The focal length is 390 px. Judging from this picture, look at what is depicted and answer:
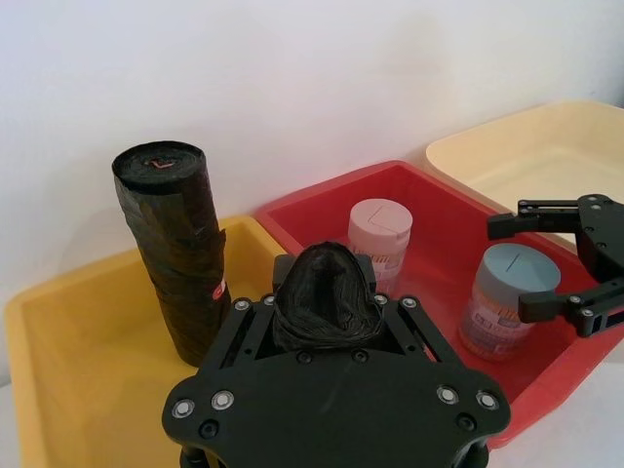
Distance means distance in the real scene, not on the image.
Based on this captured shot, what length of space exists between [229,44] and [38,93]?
0.378ft

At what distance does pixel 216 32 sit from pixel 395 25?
0.577 ft

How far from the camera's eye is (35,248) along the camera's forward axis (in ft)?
0.821

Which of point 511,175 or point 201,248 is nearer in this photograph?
point 201,248

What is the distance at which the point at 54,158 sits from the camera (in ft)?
0.747

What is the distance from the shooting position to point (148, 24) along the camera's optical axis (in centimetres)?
21.7

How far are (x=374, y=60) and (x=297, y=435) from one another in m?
0.323

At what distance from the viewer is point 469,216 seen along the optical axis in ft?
1.181

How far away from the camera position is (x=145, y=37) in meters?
0.219

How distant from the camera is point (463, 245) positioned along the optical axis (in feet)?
1.228

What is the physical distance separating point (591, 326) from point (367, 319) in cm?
13.4

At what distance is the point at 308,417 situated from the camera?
4.41 inches

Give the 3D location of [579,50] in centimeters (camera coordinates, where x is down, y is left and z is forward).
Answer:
(-27.8, -40.3, 57.1)

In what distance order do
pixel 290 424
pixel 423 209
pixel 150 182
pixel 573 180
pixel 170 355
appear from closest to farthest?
pixel 290 424 < pixel 150 182 < pixel 170 355 < pixel 423 209 < pixel 573 180

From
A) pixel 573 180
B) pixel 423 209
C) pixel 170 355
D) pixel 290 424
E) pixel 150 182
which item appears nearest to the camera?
pixel 290 424

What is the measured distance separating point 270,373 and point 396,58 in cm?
32.8

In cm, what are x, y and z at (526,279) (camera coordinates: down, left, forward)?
(3.0, -14.6, 25.8)

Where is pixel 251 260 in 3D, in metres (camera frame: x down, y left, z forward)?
(0.022, 0.052, 0.332)

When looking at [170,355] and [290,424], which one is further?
[170,355]

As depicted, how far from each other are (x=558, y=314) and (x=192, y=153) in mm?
221

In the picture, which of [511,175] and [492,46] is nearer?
[492,46]

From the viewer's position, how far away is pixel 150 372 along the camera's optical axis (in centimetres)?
27.6

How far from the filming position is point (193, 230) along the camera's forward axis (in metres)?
0.209
